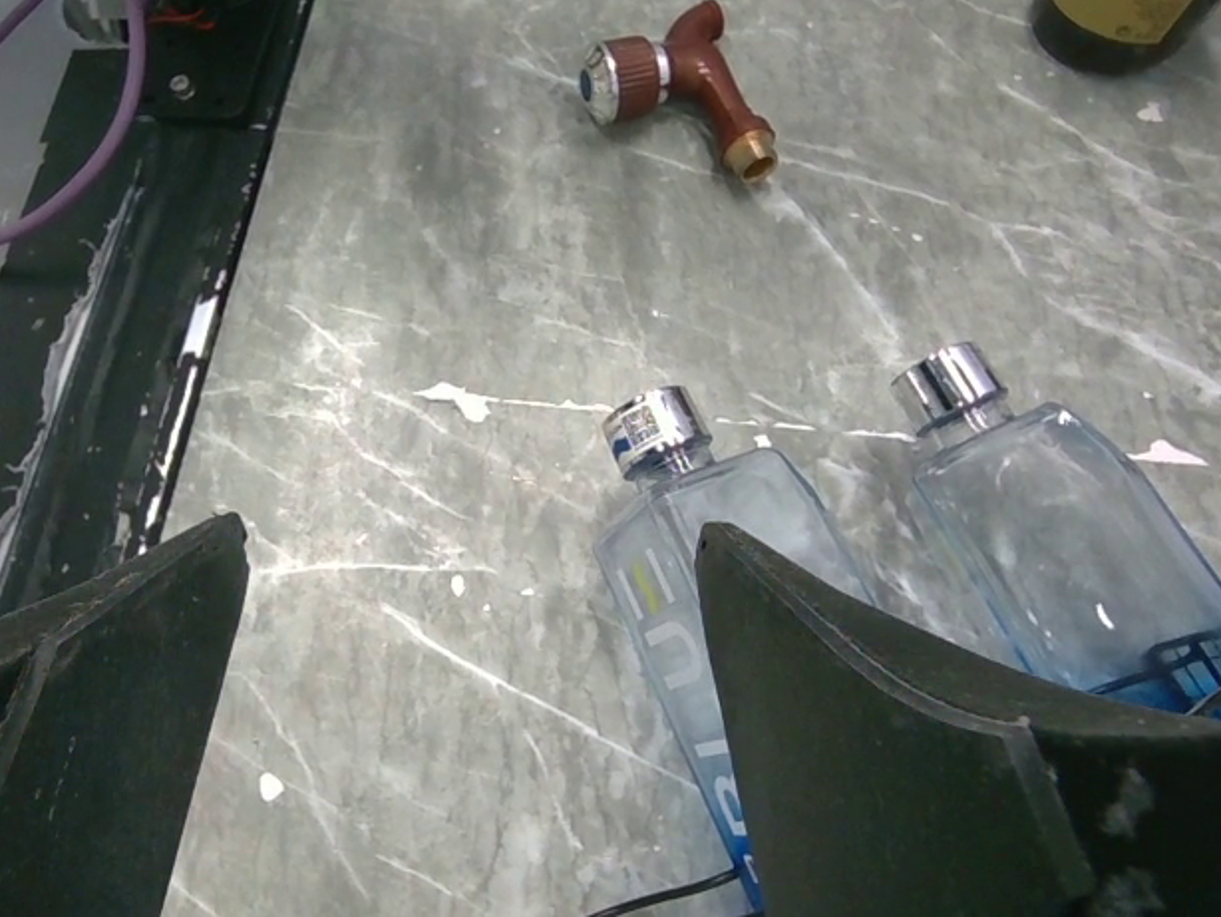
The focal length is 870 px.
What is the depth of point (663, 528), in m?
0.269
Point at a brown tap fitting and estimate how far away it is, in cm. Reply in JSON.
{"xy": [639, 70], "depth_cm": 40.7}
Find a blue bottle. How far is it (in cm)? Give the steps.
Location: (1124, 623)
Opposite edges: (981, 595), (1143, 476)
Size in pixels = √((1143 − 981)² + (595 − 476)²) = 201 px
True size ≈ 6.0 cm
Depth = focal length × true size / size in pixels = 870 × 6.0 / 201 = 26.0 cm
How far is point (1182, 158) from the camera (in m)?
0.402
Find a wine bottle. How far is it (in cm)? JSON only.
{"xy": [1118, 12], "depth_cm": 39.0}
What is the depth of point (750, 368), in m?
0.382
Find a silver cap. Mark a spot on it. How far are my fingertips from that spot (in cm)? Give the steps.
Where the fingertips would meet: at (465, 544), depth ≈ 14.9 cm
Silver cap: at (949, 380), depth ≈ 30.1 cm
Ahead = object depth − fingertip depth = 30.1 − 14.9 = 15.2 cm
Right of the fingertips ≈ 16.4 cm
Down from the fingertips ≈ -3.8 cm
Total distance = √(ahead² + right² + down²) = √(15.2² + 16.4² + (-3.8)²) = 22.7 cm
